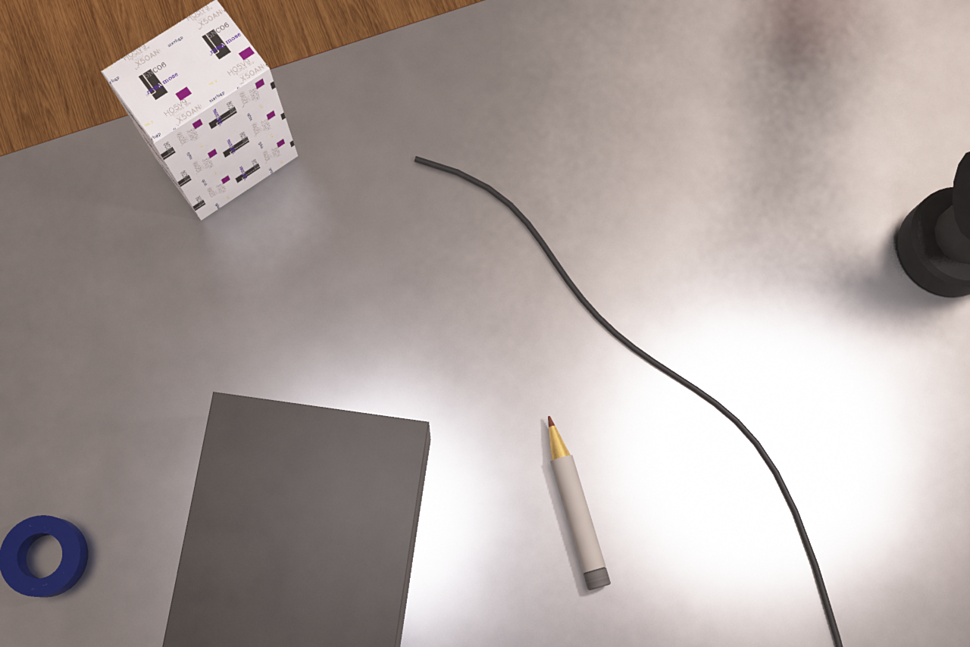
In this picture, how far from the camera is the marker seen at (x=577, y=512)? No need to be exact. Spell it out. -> Eight hundred forty-seven millimetres.
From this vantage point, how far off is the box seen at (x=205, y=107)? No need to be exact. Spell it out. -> Seven hundred seventy-three millimetres.
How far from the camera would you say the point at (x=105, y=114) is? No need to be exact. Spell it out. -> One thousand eight hundred fourteen millimetres.
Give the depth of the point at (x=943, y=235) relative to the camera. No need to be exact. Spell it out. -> Eight hundred seventy-seven millimetres.
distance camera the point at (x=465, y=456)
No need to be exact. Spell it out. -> Eight hundred seventy-three millimetres.
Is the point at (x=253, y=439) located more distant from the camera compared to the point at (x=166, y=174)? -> No.
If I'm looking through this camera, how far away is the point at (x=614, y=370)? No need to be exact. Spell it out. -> Eight hundred ninety-three millimetres.
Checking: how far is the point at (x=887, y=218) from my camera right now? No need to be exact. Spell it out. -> Nine hundred thirty-one millimetres.
